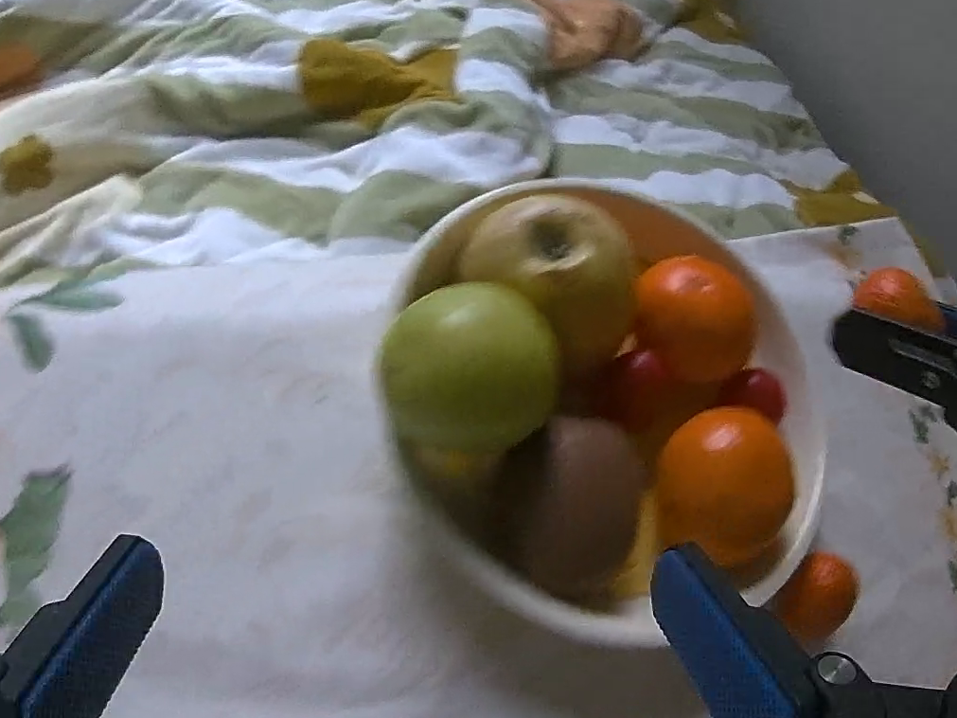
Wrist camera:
Input: If the image were flipped only top to bottom, which side of the small orange at [815, 593] would the kiwi be on, right or left?
Output: left
Input: Suppose wrapping paper unrolled sideways across the frame reached the yellow apple at [550, 264] first and the small orange at [815, 593] second. Which edge, left or right, did it start at?
Output: left
Input: A vertical line starts at the photo's centre and slides sideways. To cross the cloth at [224, 459] before reaching a side edge, which way should it slide, right or left?
Output: left
Input: Suppose two grippers wait at opposite side edges of the image. Which one, left or right, has the longer reach to the cloth at [224, 459]?
Output: right
